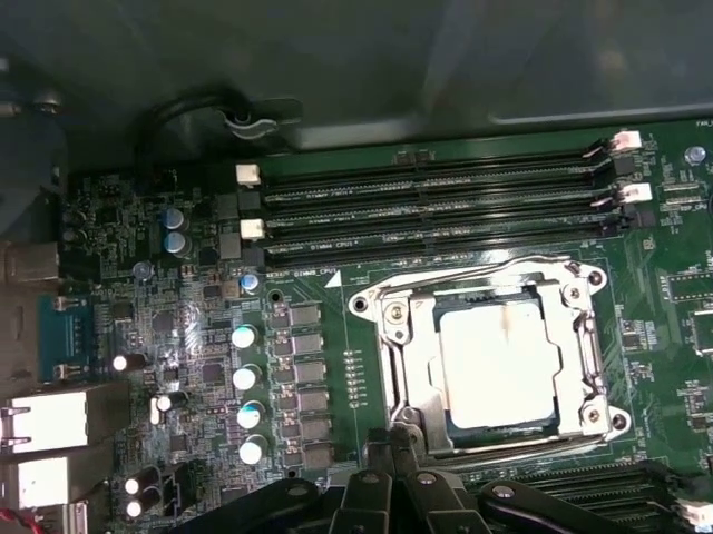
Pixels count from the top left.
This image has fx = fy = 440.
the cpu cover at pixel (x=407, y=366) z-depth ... 16.3 centimetres
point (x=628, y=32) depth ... 12.5 centimetres
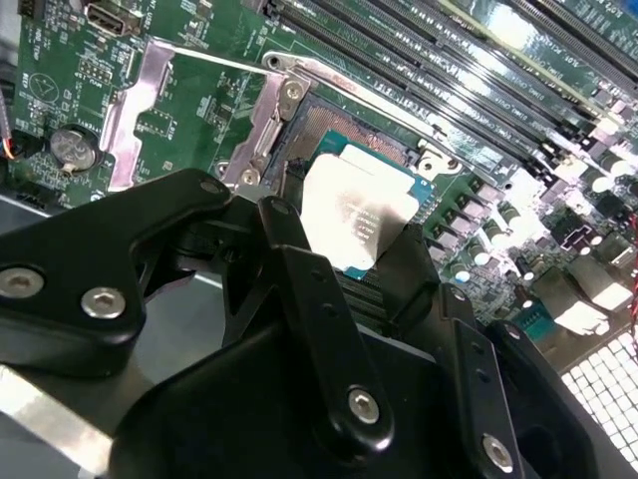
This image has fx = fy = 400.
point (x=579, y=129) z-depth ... 16.7 centimetres
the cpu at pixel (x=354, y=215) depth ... 14.8 centimetres
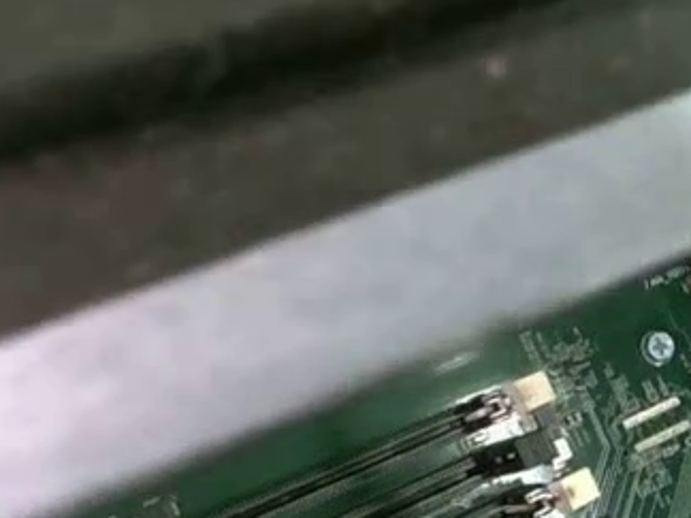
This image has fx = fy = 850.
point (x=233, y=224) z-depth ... 2.5 centimetres
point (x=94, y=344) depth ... 2.4 centimetres
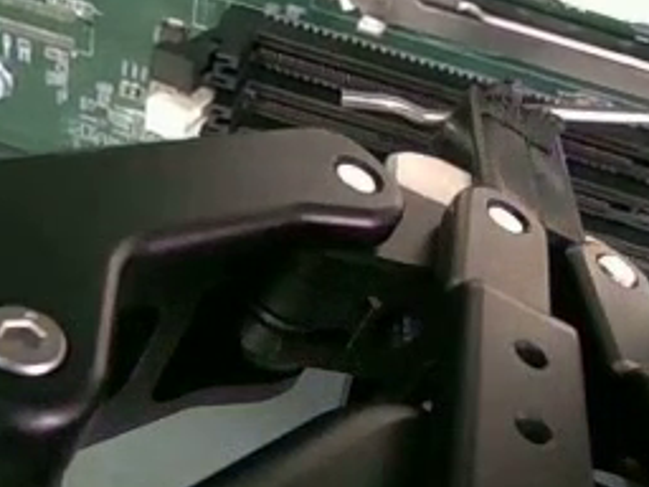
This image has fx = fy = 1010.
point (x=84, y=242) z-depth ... 8.6 centimetres
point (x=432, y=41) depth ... 16.2 centimetres
